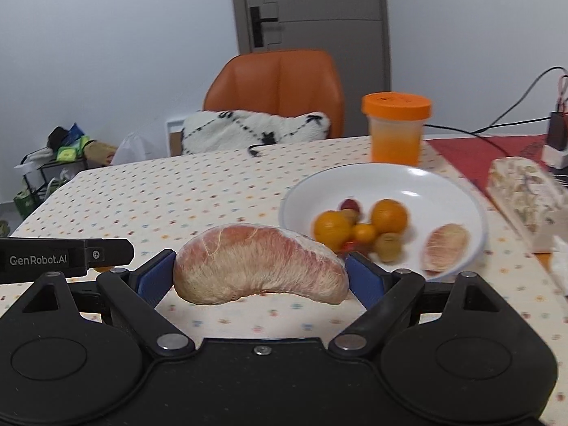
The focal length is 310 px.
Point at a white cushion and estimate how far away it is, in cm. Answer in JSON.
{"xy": [253, 128], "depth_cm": 87.7}
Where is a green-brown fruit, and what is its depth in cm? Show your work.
Location: (387, 245)
Edge pixels: (385, 263), (390, 232)
Apparent size = sqrt((390 - 385)^2 + (263 - 232)^2) = 31 px
Actual size: about 2.6 cm
Depth = focal length * actual size / apparent size = 310 * 2.6 / 31 = 26.0 cm
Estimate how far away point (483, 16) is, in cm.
70.0
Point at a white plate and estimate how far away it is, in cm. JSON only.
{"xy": [436, 181], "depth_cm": 30.4}
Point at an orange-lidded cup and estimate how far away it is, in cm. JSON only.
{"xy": [395, 127], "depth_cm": 37.0}
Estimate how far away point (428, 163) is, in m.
0.419
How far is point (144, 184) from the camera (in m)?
0.470
